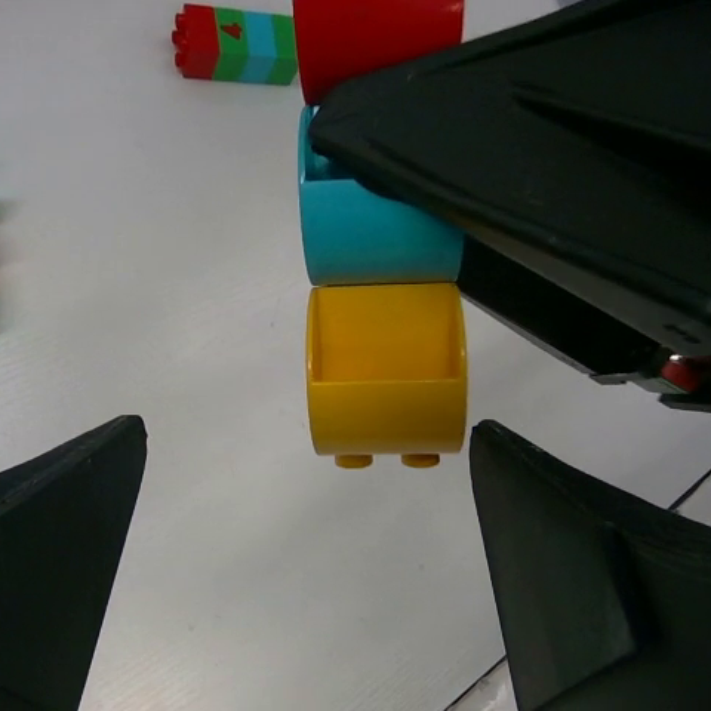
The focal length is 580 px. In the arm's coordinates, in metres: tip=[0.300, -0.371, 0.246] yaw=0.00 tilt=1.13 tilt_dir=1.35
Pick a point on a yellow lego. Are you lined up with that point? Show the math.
Yellow lego: at (387, 369)
Going straight down, the gripper lands at: (303, 430)
Gap right in the picture ≈ 0.005 m
Gap up in the picture ≈ 0.010 m
Picture right, in the arm's axes = (cos(yaw), sin(yaw)) = (cos(0.00), sin(0.00)) = (1.000, 0.000)
Picture up, in the arm's axes = (-sin(yaw), cos(yaw)) = (0.000, 1.000)
Move = gap right * picture right + gap up * picture up = 0.005 * (1.000, 0.000) + 0.010 * (0.000, 1.000) = (0.005, 0.010) m
New position = tip + move = (0.300, -0.371) + (0.005, 0.010) = (0.305, -0.361) m
Distance to move = sqrt(0.005^2 + 0.010^2) = 0.011 m
Lined up (within 0.02 m)? 0.011 < 0.02, so yes
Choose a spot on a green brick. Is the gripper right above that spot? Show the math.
Green brick: at (233, 48)
Going straight down, the gripper lands at: (303, 430)
Gap right in the picture ≈ 0.020 m, ignoring height (the point only appears left of the landing spot because of the viewpoint)
Gap up in the picture ≈ 0.255 m
Picture right, in the arm's axes = (cos(yaw), sin(yaw)) = (cos(0.00), sin(0.00)) = (1.000, 0.000)
Picture up, in the arm's axes = (-sin(yaw), cos(yaw)) = (0.000, 1.000)
Move = gap right * picture right + gap up * picture up = 0.020 * (1.000, 0.000) + 0.255 * (0.000, 1.000) = (0.020, 0.255) m
New position = tip + move = (0.300, -0.371) + (0.020, 0.255) = (0.320, -0.116) m
Distance to move = sqrt(0.020^2 + 0.255^2) = 0.256 m
Lined up (within 0.02 m)? 0.256 >= 0.02, so no
